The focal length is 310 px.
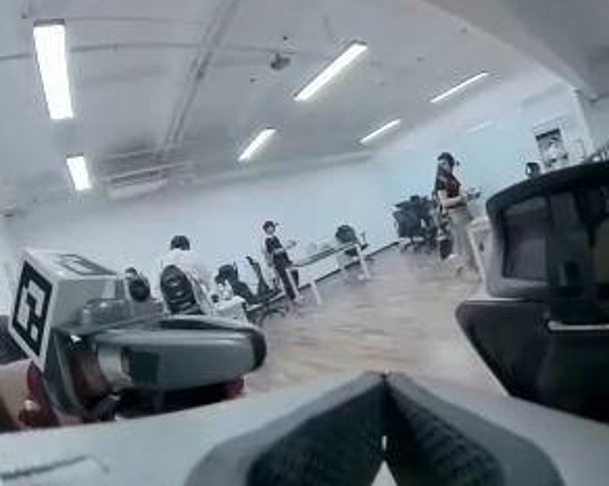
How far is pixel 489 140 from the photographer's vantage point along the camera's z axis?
5227 millimetres

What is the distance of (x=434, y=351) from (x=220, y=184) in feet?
16.084

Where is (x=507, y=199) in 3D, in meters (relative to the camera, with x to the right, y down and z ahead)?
(0.318, -0.067, 0.424)

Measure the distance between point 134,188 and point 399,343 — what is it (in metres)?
4.918

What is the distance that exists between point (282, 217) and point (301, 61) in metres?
2.885

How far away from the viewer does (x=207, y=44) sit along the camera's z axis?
117.97 inches

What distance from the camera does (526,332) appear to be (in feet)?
1.387

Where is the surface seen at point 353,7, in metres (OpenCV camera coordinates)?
(0.469, -2.901, 3.255)

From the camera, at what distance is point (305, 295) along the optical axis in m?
6.169

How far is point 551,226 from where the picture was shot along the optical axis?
1.168ft

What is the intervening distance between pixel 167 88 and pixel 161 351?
4.478 meters

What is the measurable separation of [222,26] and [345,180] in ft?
13.316

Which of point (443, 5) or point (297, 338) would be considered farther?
point (297, 338)

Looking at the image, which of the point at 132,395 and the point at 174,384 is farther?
the point at 132,395

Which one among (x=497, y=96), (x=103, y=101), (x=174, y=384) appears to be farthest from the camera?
(x=497, y=96)

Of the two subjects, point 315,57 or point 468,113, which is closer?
point 315,57

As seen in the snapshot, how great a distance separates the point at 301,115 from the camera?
6038 millimetres

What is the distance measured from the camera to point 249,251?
236.65 inches

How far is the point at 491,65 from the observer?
16.111 ft

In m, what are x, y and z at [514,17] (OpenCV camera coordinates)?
(1.334, -1.532, 1.484)

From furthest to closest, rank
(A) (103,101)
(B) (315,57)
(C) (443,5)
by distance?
1. (B) (315,57)
2. (A) (103,101)
3. (C) (443,5)

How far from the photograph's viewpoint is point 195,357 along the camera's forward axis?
0.176m

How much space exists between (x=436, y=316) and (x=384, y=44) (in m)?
4.105
